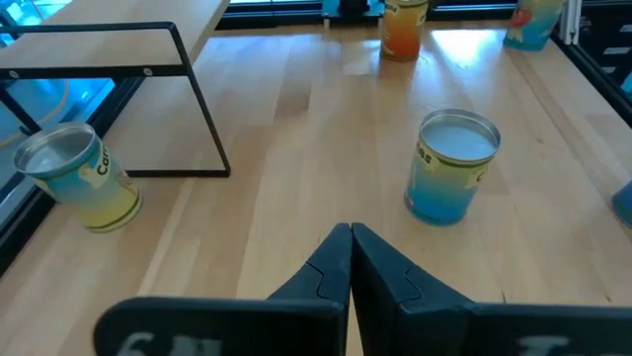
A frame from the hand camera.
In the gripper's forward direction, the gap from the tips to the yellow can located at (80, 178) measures eighteen centimetres.
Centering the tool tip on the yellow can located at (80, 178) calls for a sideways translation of twenty-three centimetres to the left.
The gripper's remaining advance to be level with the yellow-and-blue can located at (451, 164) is sixteen centimetres.
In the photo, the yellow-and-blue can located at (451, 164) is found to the right of the gripper.
